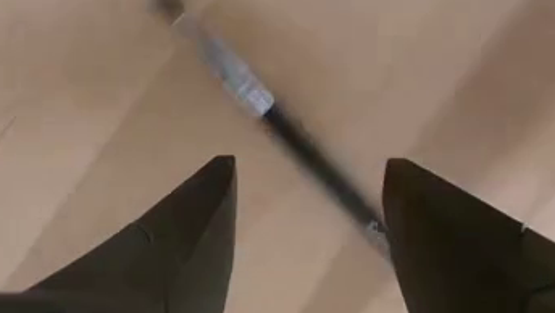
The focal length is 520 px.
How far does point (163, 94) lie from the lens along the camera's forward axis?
12.6 cm

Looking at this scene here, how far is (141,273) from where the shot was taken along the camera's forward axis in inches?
2.49

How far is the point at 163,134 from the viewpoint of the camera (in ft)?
0.427

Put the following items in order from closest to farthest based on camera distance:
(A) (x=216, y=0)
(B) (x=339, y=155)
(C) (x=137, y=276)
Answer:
(C) (x=137, y=276), (A) (x=216, y=0), (B) (x=339, y=155)

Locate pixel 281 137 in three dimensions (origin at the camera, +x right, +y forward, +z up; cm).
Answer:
(0.1, 13.7, 0.5)

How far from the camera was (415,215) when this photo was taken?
0.286 ft

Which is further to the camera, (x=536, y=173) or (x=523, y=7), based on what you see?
(x=536, y=173)

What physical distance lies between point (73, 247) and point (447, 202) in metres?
0.098

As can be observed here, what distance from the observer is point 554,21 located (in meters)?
0.140

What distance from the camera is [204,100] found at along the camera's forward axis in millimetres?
129

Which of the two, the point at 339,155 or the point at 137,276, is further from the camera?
the point at 339,155

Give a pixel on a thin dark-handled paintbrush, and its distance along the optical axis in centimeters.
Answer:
(262, 107), 13.2 centimeters

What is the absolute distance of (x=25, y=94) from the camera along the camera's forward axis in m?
0.120

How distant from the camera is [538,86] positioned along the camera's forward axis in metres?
0.147

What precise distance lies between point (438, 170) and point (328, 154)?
0.034 metres

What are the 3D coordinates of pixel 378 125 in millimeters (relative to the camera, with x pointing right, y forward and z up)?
(27, 141, 9)

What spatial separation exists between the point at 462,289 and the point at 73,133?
0.094m

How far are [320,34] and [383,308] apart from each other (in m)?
0.089
